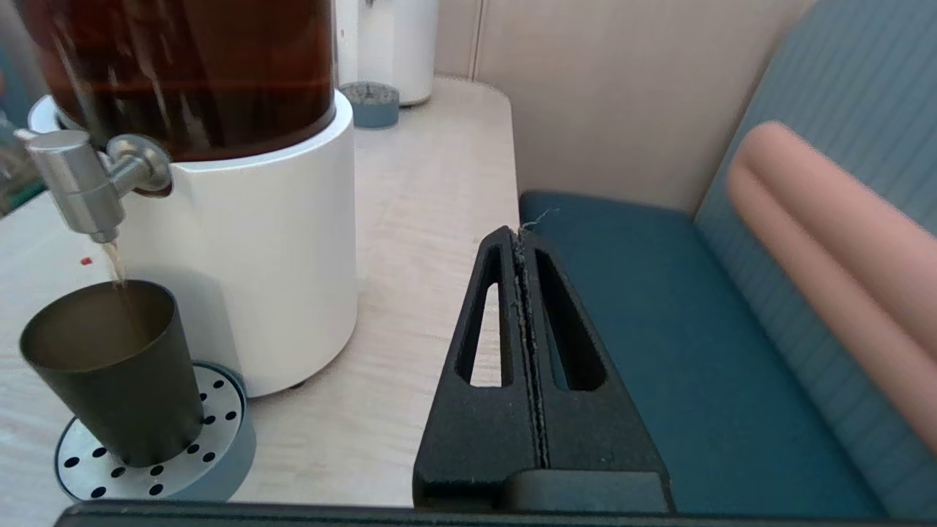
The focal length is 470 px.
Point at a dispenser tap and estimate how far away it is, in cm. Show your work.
Location: (81, 184)
Edge pixels: (53, 195), (154, 142)
Apparent span = sqrt((154 - 53)^2 + (195 - 142)^2) = 114 px
Actual span: about 5.9 cm
Distance from the camera = focal length * actual span / apparent span = 470 * 5.9 / 114 = 24.3 cm
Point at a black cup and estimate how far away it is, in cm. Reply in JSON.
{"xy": [118, 369], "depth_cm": 25.4}
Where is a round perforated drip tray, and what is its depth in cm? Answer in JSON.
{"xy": [219, 431], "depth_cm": 34.5}
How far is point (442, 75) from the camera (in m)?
1.198
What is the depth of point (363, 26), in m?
0.930
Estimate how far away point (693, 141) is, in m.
1.262
